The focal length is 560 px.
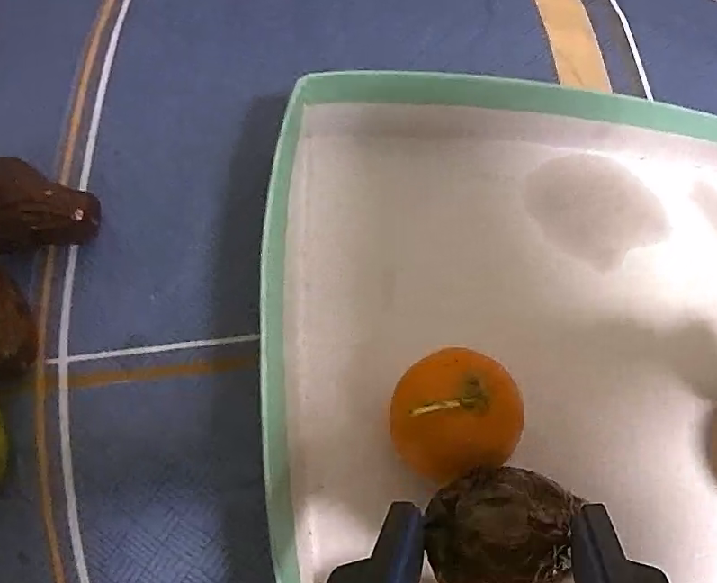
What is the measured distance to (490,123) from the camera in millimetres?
192

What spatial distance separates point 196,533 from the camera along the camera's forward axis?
0.145 m

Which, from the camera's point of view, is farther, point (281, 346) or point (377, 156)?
point (377, 156)

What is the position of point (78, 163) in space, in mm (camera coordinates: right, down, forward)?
(-110, -51, 191)

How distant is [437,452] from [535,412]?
0.046 metres

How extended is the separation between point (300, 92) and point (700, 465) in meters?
0.182

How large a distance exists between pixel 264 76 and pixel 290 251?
0.268 feet

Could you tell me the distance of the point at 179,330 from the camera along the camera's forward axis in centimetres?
16.9

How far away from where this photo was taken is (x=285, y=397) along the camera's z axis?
0.142 meters

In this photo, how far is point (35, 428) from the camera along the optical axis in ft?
0.506

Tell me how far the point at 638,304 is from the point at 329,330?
0.352 ft

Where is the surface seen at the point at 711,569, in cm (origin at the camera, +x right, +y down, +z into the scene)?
(11.5, 9.2, 13.9)

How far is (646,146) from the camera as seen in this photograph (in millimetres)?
198

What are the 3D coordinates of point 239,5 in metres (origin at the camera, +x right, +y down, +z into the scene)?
(-0.060, -0.129, 0.223)

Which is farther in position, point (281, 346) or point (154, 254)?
point (154, 254)

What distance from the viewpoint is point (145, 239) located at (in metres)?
0.180

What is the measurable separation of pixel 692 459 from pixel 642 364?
38 mm

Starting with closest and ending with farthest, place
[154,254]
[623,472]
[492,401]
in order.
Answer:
[492,401] < [623,472] < [154,254]

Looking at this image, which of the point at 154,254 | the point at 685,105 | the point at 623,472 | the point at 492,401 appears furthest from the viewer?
the point at 685,105

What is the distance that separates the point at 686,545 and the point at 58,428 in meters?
0.209

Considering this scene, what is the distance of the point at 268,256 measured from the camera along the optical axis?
0.147 metres

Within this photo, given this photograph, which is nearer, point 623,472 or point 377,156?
point 623,472

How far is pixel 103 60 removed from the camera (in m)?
0.210
